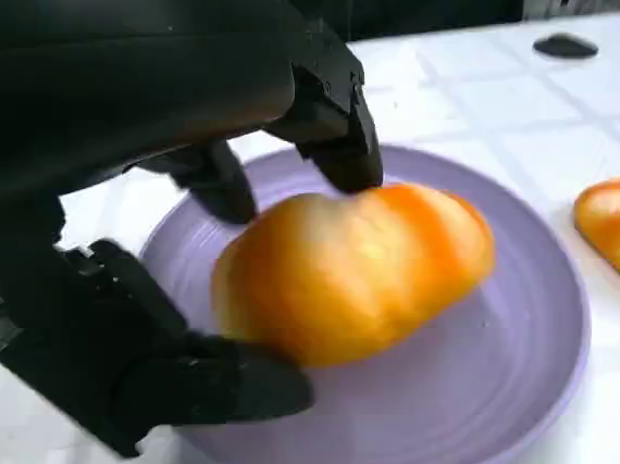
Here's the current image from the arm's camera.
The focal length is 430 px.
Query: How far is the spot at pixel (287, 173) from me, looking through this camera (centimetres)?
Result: 25.6
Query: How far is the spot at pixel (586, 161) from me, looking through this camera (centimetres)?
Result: 27.9
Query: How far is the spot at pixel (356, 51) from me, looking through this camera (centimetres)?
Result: 43.6
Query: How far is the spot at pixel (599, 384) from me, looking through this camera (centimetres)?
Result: 17.0
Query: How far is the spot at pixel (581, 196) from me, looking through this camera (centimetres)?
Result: 22.9
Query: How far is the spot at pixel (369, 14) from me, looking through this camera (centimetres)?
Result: 59.4
